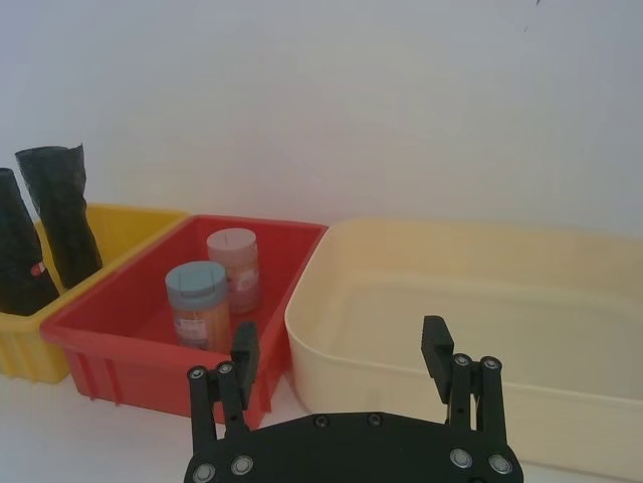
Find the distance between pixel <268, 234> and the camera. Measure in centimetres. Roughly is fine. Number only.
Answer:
47
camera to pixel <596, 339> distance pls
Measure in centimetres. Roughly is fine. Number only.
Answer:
39
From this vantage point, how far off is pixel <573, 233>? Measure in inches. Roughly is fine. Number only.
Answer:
17
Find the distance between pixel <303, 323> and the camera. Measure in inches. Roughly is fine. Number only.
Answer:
14
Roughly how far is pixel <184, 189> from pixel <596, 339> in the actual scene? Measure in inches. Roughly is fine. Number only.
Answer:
21
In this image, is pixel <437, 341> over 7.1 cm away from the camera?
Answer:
yes
